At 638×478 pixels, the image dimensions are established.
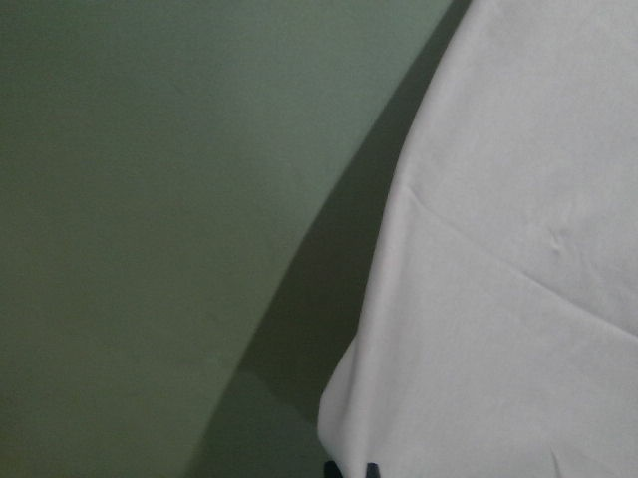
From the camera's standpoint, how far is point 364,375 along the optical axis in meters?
0.17

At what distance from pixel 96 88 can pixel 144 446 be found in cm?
14.9

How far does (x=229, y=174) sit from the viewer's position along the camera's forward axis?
19.4 cm

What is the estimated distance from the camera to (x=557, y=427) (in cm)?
20.7

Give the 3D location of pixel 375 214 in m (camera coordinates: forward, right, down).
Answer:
(0.200, 0.024, -0.012)

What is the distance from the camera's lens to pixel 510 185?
0.671ft

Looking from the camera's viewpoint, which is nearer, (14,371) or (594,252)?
(14,371)

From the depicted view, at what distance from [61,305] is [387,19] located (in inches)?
7.15

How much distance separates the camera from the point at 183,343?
0.19 metres

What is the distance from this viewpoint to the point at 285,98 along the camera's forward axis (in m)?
0.20

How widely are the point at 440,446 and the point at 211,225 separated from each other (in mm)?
133

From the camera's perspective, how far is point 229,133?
194 millimetres

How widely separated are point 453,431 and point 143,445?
0.13 meters

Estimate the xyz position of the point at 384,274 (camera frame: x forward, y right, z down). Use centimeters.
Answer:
(19.6, 2.7, 1.4)

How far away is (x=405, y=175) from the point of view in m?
0.20

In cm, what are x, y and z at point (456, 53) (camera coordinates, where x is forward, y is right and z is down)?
(20.2, 6.0, -8.2)

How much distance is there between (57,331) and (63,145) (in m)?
0.07

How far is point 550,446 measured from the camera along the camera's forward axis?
20.6 centimetres

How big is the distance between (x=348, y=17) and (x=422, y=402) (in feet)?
0.55
